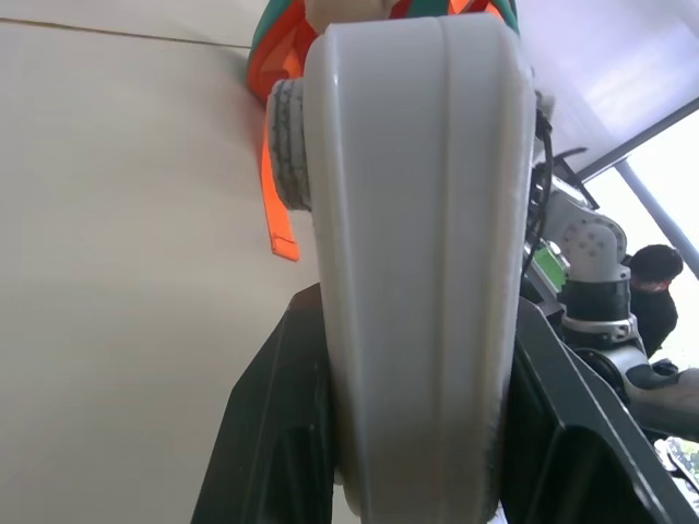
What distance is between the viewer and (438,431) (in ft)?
0.20

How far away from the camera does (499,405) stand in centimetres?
6.1

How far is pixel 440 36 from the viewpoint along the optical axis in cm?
5.7

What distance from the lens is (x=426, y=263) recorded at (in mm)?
58

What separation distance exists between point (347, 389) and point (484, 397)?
1.9 centimetres

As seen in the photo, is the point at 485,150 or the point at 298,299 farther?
the point at 298,299

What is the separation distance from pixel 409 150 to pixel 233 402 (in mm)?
41

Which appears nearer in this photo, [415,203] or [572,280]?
[415,203]

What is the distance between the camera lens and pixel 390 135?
57 millimetres

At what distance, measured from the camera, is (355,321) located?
5.8 centimetres

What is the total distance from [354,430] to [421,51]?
53mm

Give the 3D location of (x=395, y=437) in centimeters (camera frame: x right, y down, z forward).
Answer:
(0.7, 2.5, 6.2)

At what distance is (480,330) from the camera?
0.189 ft

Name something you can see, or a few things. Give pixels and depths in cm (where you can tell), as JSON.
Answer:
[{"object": "box", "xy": [414, 217], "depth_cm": 5.7}, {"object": "person", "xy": [655, 284]}]

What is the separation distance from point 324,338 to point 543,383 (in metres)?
0.03

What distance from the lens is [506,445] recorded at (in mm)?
64

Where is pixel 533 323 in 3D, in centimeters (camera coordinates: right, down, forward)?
(3.0, 1.0, 6.9)

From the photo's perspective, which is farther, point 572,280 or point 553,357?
point 572,280
